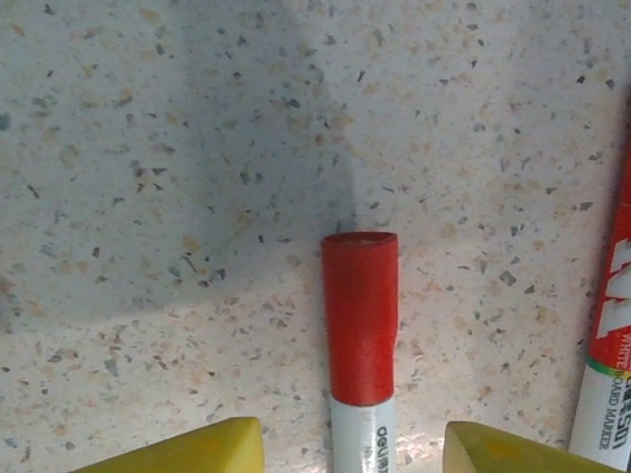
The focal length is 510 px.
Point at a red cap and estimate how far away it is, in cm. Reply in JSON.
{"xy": [359, 258], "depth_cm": 11.0}
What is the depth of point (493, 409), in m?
0.143
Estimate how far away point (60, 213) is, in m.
0.108
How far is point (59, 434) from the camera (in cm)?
11.9
